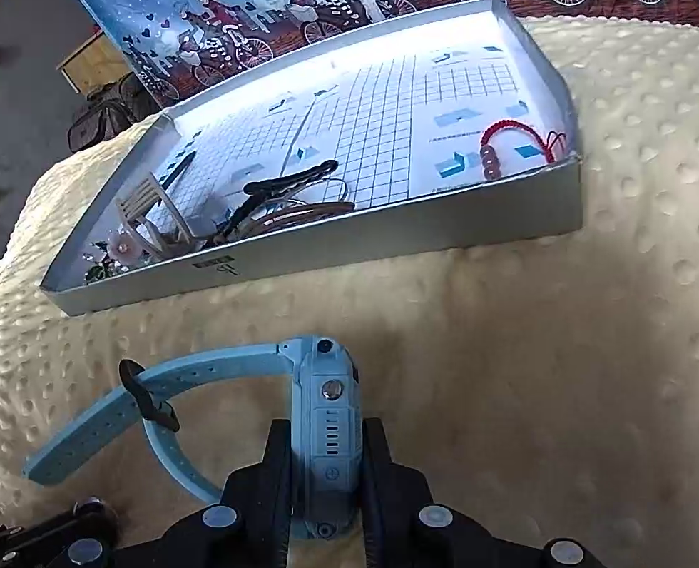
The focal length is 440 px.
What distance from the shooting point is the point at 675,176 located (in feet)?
0.47

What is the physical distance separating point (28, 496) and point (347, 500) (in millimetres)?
199

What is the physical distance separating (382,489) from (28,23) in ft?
9.35

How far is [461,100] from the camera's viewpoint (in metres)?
0.25

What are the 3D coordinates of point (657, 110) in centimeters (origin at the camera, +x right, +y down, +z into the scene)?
(15.6, -9.0, 16.7)

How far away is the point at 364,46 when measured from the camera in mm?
340

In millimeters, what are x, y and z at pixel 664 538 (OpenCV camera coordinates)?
(85, 63, 78)

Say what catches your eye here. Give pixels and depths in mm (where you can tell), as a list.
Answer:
- blue watch (329, 412): 107 mm
- red beaded bracelet (513, 144)
- tray (388, 247): 185 mm

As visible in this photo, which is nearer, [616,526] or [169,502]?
[616,526]

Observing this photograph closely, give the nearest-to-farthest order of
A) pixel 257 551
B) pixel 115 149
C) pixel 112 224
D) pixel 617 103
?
pixel 257 551, pixel 617 103, pixel 112 224, pixel 115 149

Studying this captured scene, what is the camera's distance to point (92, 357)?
0.23 meters

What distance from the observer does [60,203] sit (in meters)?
0.42

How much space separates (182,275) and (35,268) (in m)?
0.24

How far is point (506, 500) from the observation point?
0.354 feet

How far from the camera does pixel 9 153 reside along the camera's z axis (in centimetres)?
167.9

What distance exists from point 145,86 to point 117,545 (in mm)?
1357

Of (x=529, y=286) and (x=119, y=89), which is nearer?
(x=529, y=286)

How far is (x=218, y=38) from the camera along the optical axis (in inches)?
37.44
